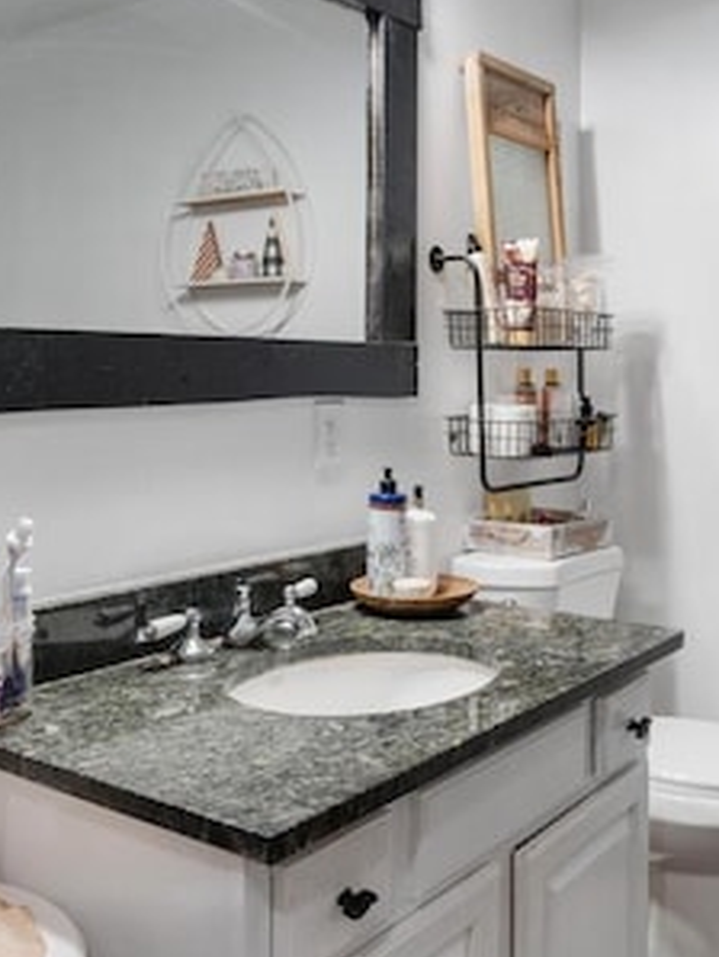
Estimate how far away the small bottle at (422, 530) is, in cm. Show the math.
Endpoints: (420, 484), (424, 587)
Real span ≈ 19.0 cm
Span in pixels = √((424 - 420)² + (587 - 484)²) = 103 px
Focal length ≈ 1080 px
Distance = focal length × real span / span in pixels = 1080 × 19.0 / 103 = 199.2 cm
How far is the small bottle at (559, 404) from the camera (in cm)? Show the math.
Endpoints: (557, 367), (556, 452)
Real span ≈ 19.7 cm
Span in pixels = √((557 - 556)² + (452 - 367)²) = 85 px
Distance = focal length × real span / span in pixels = 1080 × 19.7 / 85 = 250.3 cm
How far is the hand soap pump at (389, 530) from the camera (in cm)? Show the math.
Endpoints: (389, 467), (385, 593)
Real span ≈ 23.1 cm
Span in pixels = √((389 - 385)² + (593 - 467)²) = 126 px
Distance = focal length × real span / span in pixels = 1080 × 23.1 / 126 = 198.0 cm
